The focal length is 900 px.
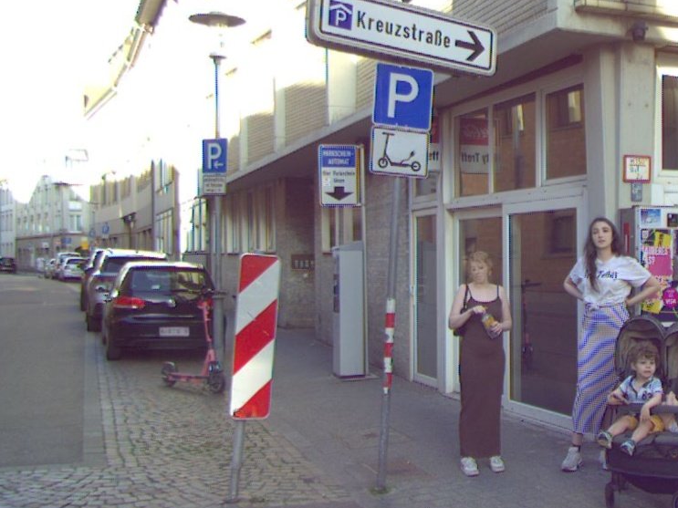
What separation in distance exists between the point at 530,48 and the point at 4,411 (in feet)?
19.4

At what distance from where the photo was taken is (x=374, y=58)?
6.20 m

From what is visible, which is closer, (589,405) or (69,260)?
(589,405)

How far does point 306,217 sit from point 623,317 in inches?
550

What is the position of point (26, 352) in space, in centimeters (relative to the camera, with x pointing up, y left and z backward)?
(-141, 452, -1428)

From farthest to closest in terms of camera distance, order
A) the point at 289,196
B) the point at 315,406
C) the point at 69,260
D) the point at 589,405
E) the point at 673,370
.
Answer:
the point at 69,260 → the point at 289,196 → the point at 315,406 → the point at 589,405 → the point at 673,370

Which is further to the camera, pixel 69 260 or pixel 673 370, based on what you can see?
pixel 69 260

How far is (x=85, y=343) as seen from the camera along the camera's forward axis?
15.7 m

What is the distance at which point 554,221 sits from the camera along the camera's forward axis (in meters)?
7.86

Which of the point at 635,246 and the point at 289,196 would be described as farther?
the point at 289,196

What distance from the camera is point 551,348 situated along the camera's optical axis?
7790 millimetres

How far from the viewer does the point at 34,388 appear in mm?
10688

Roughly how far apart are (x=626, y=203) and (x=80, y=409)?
571 cm

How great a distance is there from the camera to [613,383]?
540cm

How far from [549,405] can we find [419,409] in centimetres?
150

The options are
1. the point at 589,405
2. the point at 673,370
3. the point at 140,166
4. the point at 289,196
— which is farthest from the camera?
the point at 140,166

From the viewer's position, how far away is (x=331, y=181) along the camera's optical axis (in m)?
11.7

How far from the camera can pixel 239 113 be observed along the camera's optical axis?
766 inches

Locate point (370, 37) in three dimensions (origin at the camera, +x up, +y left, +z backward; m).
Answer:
(1.39, -0.23, -6.10)

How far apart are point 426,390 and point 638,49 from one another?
14.9ft

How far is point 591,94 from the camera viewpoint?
22.4 ft

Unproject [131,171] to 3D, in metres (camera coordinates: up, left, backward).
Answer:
(4.48, 11.48, -53.92)

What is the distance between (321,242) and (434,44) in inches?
388
